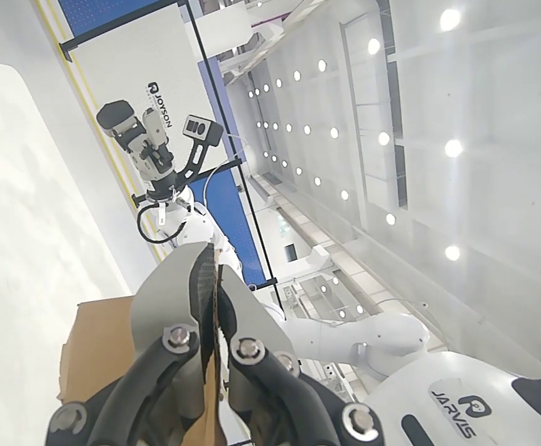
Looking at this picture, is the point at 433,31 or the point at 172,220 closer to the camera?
the point at 172,220

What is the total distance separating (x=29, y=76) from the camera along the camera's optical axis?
1747mm

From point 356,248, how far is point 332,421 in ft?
22.05

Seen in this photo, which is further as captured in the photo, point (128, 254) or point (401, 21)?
point (401, 21)

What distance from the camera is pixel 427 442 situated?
364 mm

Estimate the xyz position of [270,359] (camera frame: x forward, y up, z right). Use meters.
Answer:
(0.081, -0.038, 0.001)

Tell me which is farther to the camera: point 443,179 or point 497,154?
point 443,179

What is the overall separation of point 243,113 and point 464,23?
4886 millimetres

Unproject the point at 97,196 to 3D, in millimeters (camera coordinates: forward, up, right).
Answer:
(2204, 224, -1337)

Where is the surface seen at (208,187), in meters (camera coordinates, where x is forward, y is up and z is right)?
(3.055, 0.356, -0.619)

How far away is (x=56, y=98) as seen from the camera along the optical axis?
206.1 cm

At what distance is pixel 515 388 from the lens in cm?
40.5

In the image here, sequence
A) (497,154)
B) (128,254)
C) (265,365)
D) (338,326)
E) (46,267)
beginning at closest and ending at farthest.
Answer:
1. (265,365)
2. (46,267)
3. (338,326)
4. (128,254)
5. (497,154)

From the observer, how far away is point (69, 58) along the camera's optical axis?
248.8cm

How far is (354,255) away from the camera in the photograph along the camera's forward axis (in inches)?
259.00

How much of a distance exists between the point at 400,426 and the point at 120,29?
3169mm

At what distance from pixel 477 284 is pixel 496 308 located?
378 mm

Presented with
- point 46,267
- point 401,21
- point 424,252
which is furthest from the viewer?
point 424,252

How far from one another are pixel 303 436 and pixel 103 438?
0.04m

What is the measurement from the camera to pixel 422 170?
4.81 metres

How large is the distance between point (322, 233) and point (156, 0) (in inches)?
223.08

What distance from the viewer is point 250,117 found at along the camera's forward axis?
7764 millimetres

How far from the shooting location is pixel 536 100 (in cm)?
328.6
